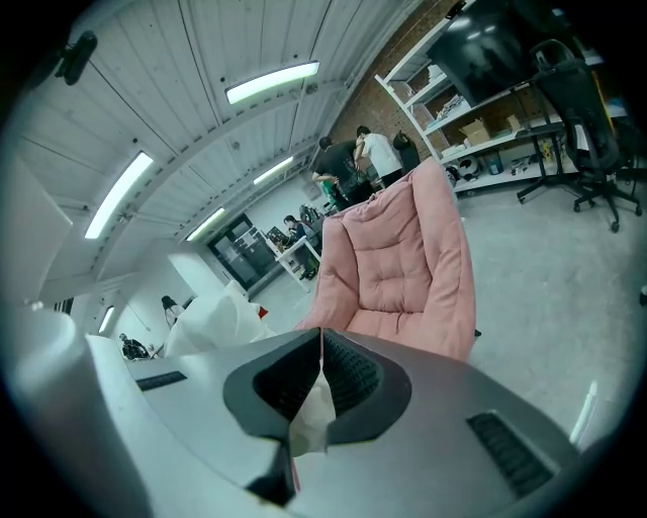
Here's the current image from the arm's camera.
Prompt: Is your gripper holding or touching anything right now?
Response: A pale, pointed piece shows between my dark jaws, but I can't tell whether I'm gripping it.

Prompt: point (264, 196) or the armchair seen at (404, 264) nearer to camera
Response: the armchair seen at (404, 264)

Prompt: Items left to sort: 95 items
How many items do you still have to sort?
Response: 95 items

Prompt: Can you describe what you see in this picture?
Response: A padded pink chair stands in front of my gripper in a bright, white-ceilinged workspace, with people in the background and shelves and a black office chair off to the right.

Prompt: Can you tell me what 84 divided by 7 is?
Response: 12

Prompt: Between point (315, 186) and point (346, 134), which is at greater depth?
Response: point (315, 186)

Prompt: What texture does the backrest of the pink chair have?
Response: Tufted, with stitched padding

